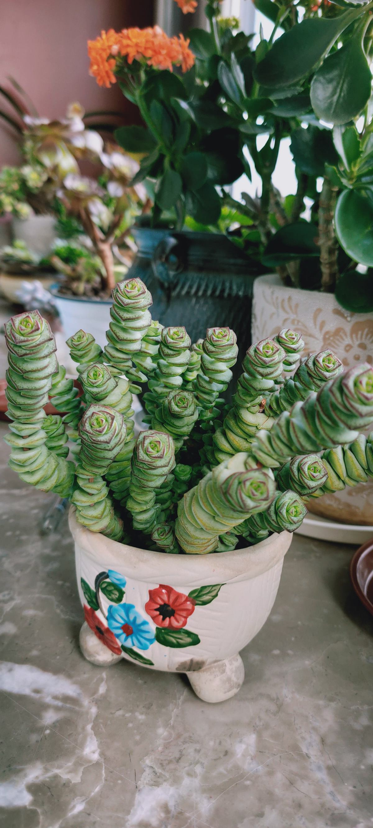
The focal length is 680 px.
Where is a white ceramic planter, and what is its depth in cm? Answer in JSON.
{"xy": [176, 606], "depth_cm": 32.9}
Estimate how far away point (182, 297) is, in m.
0.60
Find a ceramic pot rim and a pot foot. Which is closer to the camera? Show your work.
Ceramic pot rim: pixel (185, 562), depth ≈ 31.8 cm
Pot foot: pixel (218, 680), depth ≈ 35.9 cm
Comparison: 31.8 < 35.9
Closer to the camera: ceramic pot rim
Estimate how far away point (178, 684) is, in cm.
37.6
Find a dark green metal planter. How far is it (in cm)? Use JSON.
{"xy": [196, 280], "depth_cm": 59.6}
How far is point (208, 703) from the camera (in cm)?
36.4
